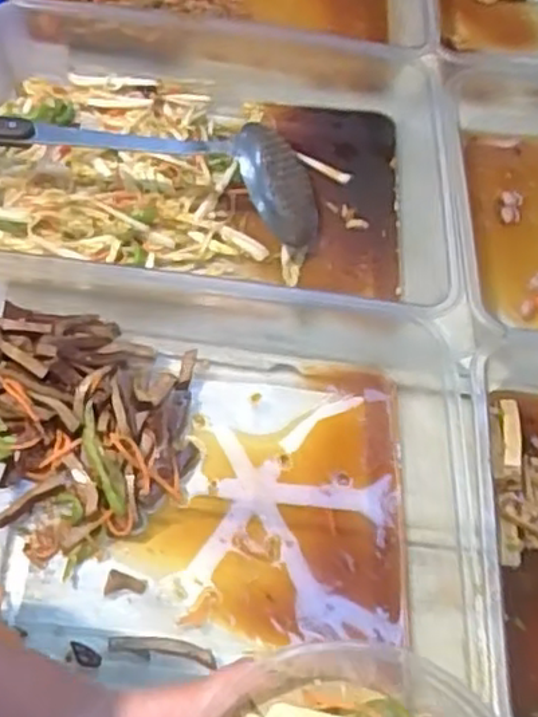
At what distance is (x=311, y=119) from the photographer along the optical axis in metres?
0.84

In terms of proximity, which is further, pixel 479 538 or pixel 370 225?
pixel 370 225

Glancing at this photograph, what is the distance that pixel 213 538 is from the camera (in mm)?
599

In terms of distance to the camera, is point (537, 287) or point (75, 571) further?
point (537, 287)

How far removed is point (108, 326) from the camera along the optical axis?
63.4 centimetres

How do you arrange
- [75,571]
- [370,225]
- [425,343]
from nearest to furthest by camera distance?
1. [75,571]
2. [425,343]
3. [370,225]

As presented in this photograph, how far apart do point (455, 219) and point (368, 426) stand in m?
0.20

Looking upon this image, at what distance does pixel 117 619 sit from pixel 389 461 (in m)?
0.24

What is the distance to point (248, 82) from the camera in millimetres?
862

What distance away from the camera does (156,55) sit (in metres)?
0.83

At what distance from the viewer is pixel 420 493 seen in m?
0.66

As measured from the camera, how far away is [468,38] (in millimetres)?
970

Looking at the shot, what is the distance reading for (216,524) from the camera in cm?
60.4

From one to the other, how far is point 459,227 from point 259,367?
0.21m

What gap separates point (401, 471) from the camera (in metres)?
0.65

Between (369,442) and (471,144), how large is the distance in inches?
14.52

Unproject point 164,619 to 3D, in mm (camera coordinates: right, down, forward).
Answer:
(-73, 180, 557)

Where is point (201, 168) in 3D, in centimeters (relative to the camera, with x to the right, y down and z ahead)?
(-6.4, -17.6, 75.2)

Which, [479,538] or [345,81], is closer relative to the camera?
[479,538]

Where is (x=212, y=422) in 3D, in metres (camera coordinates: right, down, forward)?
(-0.045, 0.050, 0.634)

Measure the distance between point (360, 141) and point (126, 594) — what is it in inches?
20.81

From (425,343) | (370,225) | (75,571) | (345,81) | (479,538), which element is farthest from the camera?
(345,81)

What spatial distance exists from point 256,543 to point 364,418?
0.437 feet
